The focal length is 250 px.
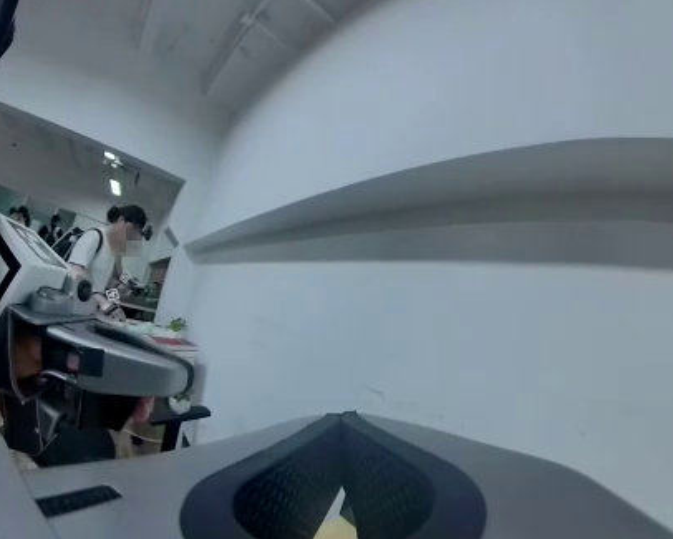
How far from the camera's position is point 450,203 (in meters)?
0.590

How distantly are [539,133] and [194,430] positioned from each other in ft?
6.394

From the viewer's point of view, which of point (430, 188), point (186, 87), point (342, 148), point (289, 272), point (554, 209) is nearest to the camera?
point (554, 209)

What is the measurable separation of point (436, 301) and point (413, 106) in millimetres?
488

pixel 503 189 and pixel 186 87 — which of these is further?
pixel 186 87

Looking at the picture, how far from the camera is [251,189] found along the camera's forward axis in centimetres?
118.0

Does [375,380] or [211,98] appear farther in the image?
[211,98]

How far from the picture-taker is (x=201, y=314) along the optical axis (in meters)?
1.664

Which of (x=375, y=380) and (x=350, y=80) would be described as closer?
(x=375, y=380)

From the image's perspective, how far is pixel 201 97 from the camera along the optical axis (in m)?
2.055

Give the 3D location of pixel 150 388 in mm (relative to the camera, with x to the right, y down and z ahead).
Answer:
(-125, 76, 135)

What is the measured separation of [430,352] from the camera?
508 millimetres

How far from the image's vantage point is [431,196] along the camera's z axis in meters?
0.588

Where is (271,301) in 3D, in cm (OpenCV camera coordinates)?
(-27.4, 12.9, 102.6)

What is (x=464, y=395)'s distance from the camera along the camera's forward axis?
421 mm

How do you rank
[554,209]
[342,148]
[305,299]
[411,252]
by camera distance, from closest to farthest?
1. [554,209]
2. [411,252]
3. [342,148]
4. [305,299]

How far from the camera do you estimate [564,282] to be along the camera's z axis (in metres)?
0.358

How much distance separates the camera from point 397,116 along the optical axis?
1.955ft

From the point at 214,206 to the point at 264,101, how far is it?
3.007 ft

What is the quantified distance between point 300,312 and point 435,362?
1.658 feet

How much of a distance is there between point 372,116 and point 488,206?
1.377 ft

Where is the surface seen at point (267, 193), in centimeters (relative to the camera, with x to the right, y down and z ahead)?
(-28.6, -31.7, 101.4)

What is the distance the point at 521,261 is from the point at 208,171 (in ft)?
8.175
